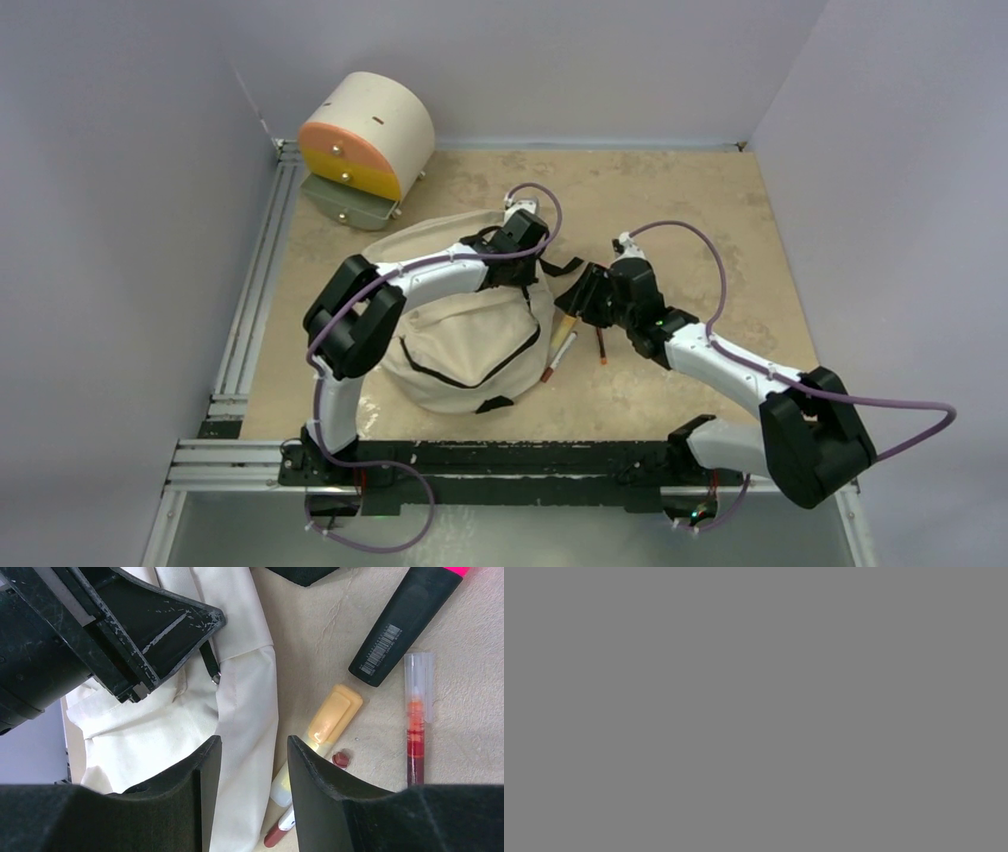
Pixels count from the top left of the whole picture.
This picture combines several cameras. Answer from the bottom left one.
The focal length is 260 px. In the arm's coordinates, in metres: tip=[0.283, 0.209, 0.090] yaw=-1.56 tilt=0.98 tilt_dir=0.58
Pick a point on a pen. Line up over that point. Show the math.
Pen: pixel (416, 728)
Spot straight below the gripper: (307, 725)
Offset right in the image ~ 0.072 m
Offset up in the image ~ 0.004 m
Image right, in the arm's axes = (cos(yaw), sin(yaw)) = (cos(-1.56), sin(-1.56)) = (0.011, -1.000)
Image up, in the arm's axes = (-sin(yaw), cos(yaw)) = (1.000, 0.011)
Move = offset right * image right + offset up * image up = 0.072 * (0.011, -1.000) + 0.004 * (1.000, 0.011) = (0.005, -0.072) m
New position = tip + move = (0.283, 0.209) + (0.005, -0.072) = (0.288, 0.137) m
Length of the move = sqrt(0.005**2 + (-0.072)**2) = 0.072 m
Lined up before the move (within 0.02 m)? 0.072 >= 0.02, so no
